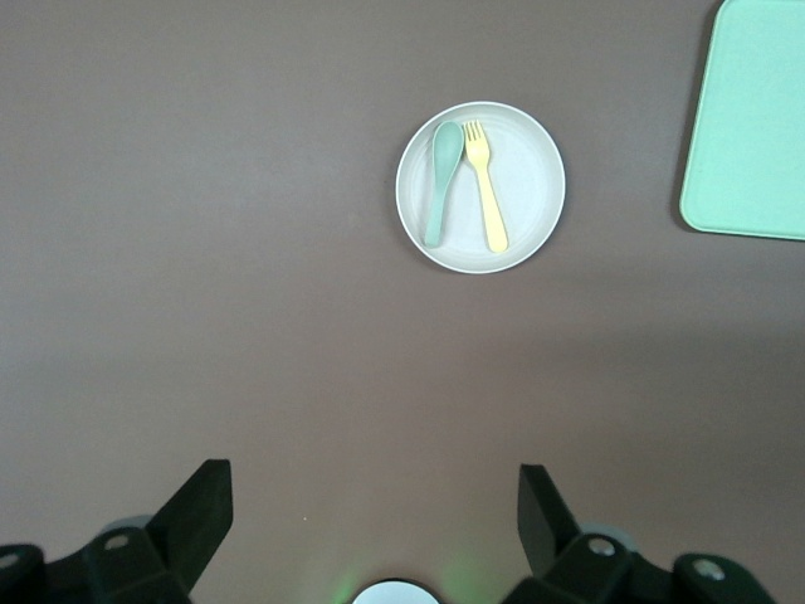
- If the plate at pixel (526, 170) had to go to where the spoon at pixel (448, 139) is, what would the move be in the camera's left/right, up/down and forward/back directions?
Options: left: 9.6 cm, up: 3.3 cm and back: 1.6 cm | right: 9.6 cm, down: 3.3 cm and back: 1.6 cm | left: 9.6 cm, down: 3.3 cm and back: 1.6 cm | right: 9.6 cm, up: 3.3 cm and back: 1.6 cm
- left: 9.6 cm, up: 3.3 cm and back: 1.6 cm
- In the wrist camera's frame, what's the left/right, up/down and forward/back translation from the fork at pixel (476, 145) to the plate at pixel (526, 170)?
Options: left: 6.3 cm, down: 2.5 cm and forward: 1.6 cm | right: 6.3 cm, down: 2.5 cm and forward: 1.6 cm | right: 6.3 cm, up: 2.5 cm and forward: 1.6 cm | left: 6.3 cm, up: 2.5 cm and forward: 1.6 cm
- right: 6.3 cm, down: 2.5 cm and forward: 1.6 cm
